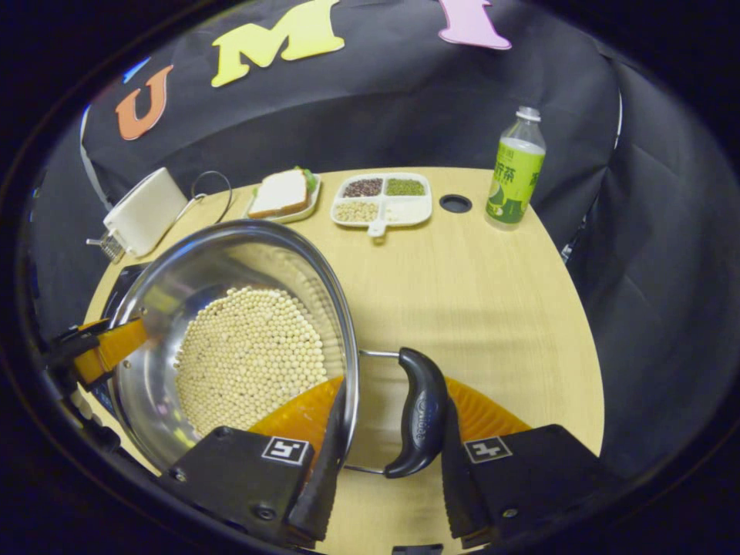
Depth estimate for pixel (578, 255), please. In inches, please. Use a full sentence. Pixel (578, 255) is at a depth of 26.6 inches.
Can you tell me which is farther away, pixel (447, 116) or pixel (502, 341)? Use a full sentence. Comparing pixel (502, 341) and pixel (447, 116), the more distant object is pixel (447, 116).
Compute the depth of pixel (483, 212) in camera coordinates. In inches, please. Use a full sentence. The distance between the lens and pixel (483, 212) is 14.4 inches.
